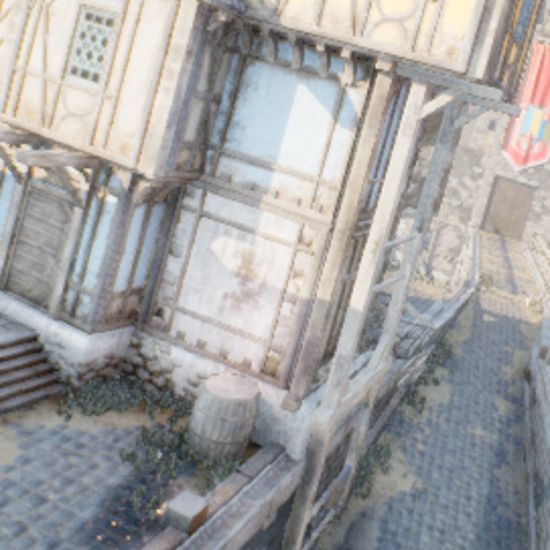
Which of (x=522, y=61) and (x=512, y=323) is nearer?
(x=522, y=61)

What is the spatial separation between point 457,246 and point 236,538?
121 ft

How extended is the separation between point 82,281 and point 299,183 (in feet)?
13.6

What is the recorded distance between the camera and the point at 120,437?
11.7 m

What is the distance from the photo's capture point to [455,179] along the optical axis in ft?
142

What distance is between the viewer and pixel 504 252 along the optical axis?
36.7m

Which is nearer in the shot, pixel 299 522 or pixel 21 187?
pixel 299 522

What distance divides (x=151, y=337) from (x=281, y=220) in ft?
10.9

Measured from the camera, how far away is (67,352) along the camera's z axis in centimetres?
1249

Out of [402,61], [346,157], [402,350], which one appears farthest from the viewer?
[402,350]

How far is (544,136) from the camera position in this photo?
462 inches

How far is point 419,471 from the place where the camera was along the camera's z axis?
16.4 metres

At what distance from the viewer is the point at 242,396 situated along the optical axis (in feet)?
36.8

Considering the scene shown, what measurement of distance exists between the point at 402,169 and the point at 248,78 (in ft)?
11.0

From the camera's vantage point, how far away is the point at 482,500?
51.9 feet

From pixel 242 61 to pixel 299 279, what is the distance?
3973 mm

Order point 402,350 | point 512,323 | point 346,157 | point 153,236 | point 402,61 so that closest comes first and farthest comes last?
point 402,61, point 346,157, point 153,236, point 402,350, point 512,323

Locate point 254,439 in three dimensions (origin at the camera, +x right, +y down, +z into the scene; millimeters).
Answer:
(-210, 2717, 12209)

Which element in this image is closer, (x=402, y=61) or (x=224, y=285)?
(x=402, y=61)

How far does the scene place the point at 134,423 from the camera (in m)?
12.1

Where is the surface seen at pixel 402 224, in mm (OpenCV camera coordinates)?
(9183, -3643, 45865)

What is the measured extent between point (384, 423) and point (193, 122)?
9693 millimetres

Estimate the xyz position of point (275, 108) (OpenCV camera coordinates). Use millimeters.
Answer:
(16, -2945, 11393)
